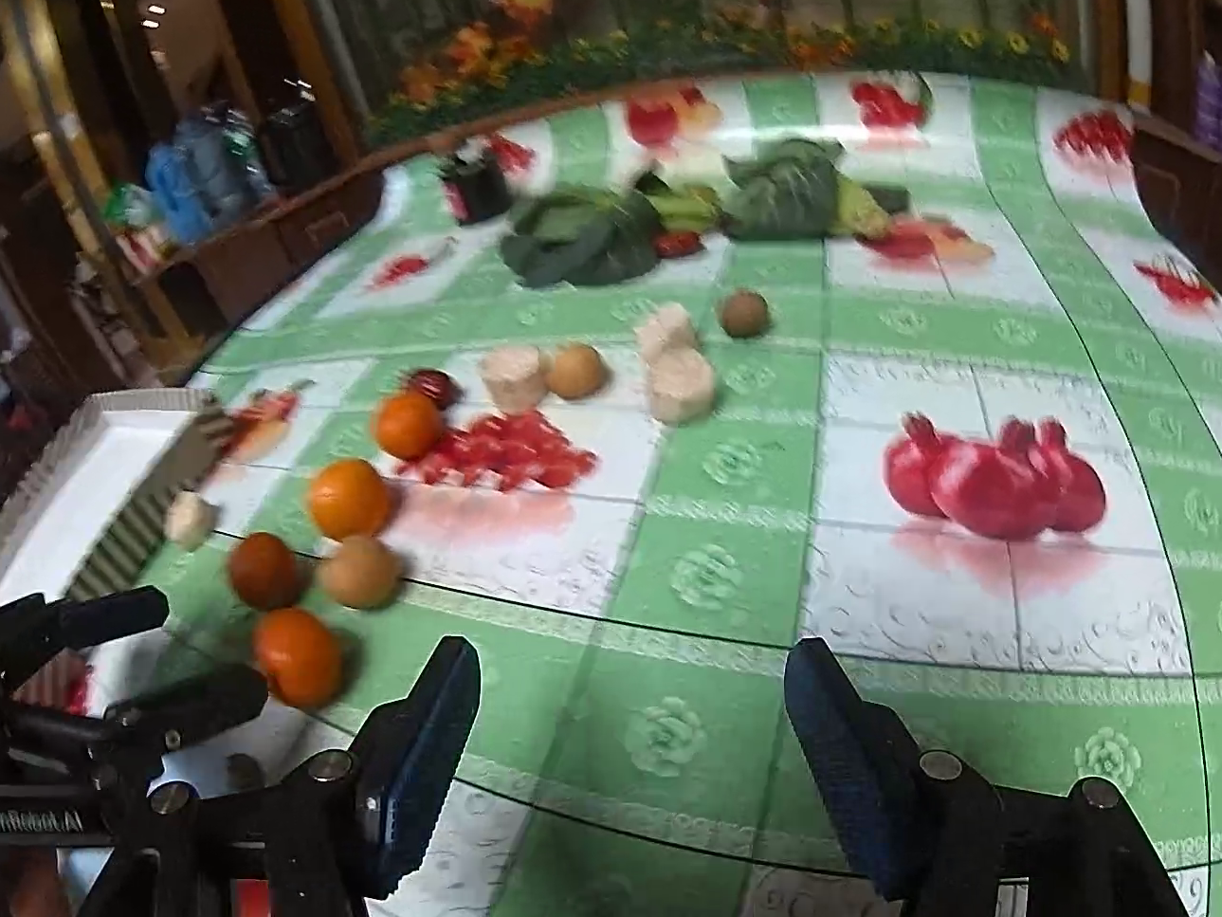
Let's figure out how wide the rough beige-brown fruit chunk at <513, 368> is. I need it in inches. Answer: Approx. 1.0 in.
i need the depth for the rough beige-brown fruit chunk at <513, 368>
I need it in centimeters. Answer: Approx. 24.7 cm.
